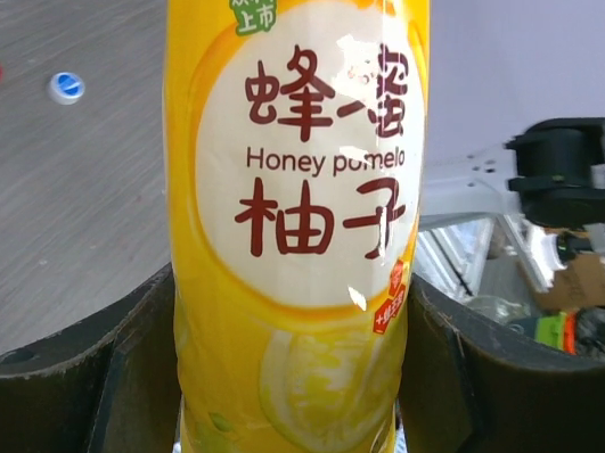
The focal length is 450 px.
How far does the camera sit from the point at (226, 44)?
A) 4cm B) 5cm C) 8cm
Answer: C
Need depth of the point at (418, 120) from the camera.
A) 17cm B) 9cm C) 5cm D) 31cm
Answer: B
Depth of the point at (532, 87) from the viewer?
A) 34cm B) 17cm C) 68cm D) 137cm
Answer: C
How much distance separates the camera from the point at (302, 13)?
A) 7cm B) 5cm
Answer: A
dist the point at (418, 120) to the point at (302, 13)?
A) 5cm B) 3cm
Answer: B
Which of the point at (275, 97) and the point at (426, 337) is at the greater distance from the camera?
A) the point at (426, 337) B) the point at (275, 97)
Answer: A
